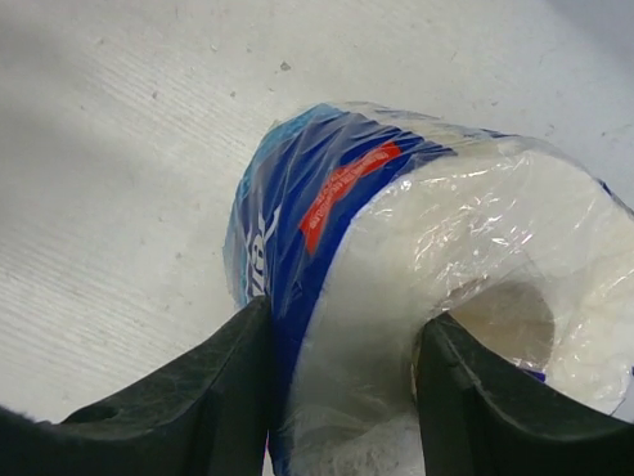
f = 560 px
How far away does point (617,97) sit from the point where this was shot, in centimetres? The depth is 32.1 cm.
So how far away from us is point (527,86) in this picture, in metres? It's roughly 0.315 m from the lens.
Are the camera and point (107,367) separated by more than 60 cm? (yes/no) No
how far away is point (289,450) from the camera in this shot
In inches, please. About 4.8 in from the camera.
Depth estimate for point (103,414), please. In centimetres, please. Its depth is about 7.3 cm.
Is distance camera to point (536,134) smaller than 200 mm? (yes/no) No
